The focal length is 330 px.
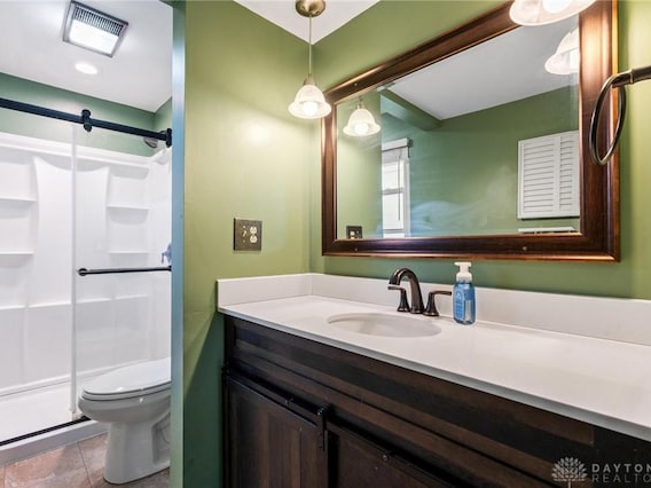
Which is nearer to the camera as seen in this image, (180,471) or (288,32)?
(180,471)

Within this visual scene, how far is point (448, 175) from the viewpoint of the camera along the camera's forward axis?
3.93 feet

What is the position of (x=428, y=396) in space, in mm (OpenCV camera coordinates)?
(215, 324, 701)

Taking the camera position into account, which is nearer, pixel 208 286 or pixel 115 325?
pixel 208 286

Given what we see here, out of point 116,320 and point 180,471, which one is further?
point 116,320

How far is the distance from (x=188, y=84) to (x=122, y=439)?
1.65m

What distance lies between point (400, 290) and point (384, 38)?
1.03m

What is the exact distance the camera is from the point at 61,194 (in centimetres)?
243

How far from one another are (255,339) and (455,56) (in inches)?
48.1

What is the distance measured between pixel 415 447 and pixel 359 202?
989mm

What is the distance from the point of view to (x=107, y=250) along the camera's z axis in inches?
94.8

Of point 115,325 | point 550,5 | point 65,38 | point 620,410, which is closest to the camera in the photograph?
point 620,410

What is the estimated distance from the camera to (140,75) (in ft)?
6.99

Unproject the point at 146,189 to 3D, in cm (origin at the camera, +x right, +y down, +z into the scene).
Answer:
(-149, -45, 266)

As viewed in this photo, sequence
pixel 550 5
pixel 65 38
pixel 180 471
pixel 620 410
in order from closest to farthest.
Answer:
pixel 620 410
pixel 550 5
pixel 180 471
pixel 65 38

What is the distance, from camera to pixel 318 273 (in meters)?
1.60

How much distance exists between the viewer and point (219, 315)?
4.20 feet

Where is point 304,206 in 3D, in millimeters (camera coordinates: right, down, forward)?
(-108, -184, 1614)

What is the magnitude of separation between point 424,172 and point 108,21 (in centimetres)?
172

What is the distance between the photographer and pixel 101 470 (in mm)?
1601

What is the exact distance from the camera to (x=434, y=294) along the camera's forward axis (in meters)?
1.15

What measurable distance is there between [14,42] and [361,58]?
6.38 ft

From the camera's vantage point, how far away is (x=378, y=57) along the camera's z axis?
1384 millimetres
